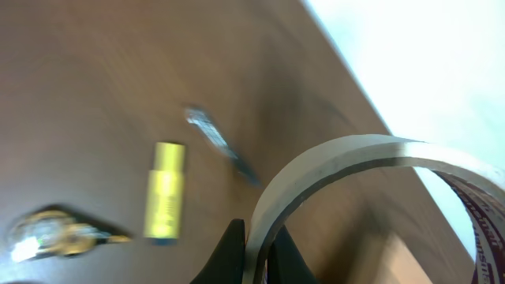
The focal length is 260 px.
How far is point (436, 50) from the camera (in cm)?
34.9
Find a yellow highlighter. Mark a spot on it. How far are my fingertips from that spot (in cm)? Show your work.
Where the fingertips would meet: at (252, 233), depth ≈ 9.5 cm
Yellow highlighter: at (166, 185), depth ≈ 29.6 cm
Forward = object depth - fingertip depth = 29.6 - 9.5 = 20.1 cm
Right of the fingertips ≈ -10.2 cm
Down from the fingertips ≈ 1.7 cm
Distance = √(forward² + right² + down²) = √(20.1² + (-10.2)² + 1.7²) = 22.6 cm
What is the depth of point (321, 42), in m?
0.440
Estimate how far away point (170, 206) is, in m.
0.296
